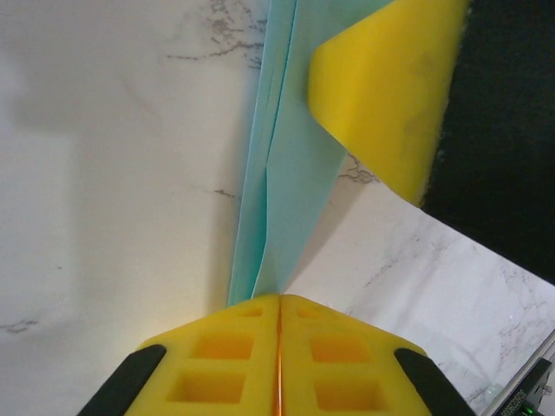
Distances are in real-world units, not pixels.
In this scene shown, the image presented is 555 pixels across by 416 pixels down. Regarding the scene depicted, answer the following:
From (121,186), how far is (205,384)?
0.038 m

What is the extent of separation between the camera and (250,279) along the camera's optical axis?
88 millimetres

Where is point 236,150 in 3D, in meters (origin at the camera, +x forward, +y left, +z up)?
(0.076, 0.009, 0.013)

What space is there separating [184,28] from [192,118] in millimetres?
16

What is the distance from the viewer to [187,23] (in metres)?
0.063

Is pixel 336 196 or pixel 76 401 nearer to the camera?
pixel 76 401

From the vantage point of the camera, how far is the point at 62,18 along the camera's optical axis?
0.052 m

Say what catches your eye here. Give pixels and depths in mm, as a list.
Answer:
- paper (290,165): 86 mm

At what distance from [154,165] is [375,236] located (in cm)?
8.0

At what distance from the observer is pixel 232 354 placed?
2.81 inches

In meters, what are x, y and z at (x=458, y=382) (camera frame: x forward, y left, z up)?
(0.219, -0.118, -0.115)

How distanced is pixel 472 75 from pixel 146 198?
58 millimetres

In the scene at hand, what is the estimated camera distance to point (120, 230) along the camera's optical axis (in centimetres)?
6.5

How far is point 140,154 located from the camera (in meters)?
0.064

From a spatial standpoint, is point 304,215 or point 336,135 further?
point 304,215

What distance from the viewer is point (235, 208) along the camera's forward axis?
0.261ft

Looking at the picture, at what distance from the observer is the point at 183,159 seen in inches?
2.72

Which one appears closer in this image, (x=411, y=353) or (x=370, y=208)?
(x=411, y=353)
